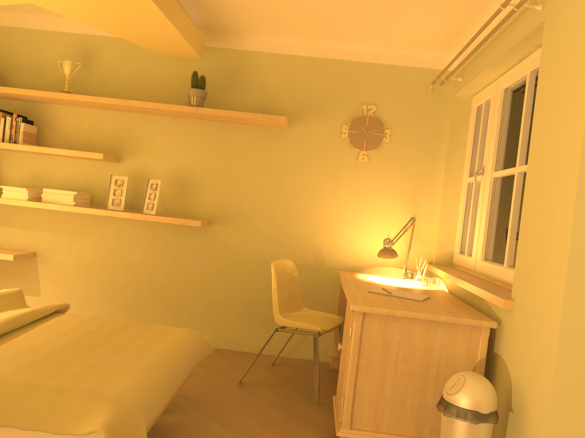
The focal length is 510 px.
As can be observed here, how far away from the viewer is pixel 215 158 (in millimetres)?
3887

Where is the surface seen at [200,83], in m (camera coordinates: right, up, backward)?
(-0.67, 0.98, -3.68)

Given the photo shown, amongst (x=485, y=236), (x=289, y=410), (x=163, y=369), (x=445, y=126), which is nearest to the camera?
(x=163, y=369)

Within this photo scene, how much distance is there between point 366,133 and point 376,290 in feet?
4.64

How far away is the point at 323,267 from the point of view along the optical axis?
3.86 metres

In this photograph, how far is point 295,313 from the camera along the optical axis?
11.4 feet

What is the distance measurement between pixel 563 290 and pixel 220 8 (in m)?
2.68

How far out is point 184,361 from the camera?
7.72ft

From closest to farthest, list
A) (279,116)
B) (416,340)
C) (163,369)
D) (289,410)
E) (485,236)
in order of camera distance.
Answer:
(163,369), (416,340), (289,410), (485,236), (279,116)

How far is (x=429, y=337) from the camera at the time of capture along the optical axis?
238 cm

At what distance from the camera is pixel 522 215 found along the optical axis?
226 centimetres

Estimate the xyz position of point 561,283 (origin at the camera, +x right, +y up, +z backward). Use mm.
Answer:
(980, -234, -1848)

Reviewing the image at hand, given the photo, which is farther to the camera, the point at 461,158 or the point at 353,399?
the point at 461,158

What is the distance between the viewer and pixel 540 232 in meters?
2.06

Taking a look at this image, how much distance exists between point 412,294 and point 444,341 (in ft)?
1.63

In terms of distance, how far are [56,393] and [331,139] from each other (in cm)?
268

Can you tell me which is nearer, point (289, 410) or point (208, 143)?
point (289, 410)

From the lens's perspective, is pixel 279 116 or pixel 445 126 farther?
pixel 445 126

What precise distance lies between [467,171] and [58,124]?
3115 mm

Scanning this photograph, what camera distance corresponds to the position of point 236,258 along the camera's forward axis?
153 inches

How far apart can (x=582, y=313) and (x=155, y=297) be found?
9.80ft

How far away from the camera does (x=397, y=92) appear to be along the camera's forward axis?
3.82 m

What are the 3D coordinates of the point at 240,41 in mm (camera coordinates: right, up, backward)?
(-394, 1353, -3864)
